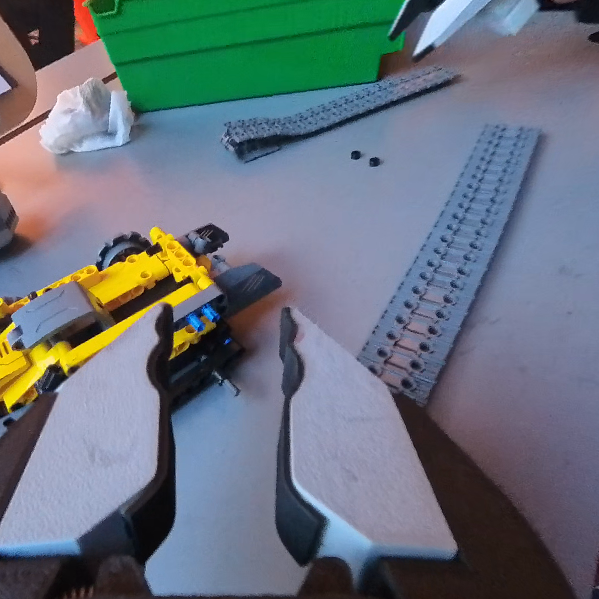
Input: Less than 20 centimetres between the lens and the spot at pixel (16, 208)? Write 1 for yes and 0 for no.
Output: 0
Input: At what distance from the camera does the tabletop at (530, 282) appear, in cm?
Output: roughly 25.2 centimetres
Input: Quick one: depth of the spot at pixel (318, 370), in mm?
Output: roughly 101 millimetres
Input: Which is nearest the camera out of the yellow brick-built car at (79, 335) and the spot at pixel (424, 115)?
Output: the yellow brick-built car at (79, 335)
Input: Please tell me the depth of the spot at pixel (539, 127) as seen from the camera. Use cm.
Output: roughly 37.1 centimetres
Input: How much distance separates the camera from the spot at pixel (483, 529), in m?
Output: roughly 0.068 metres
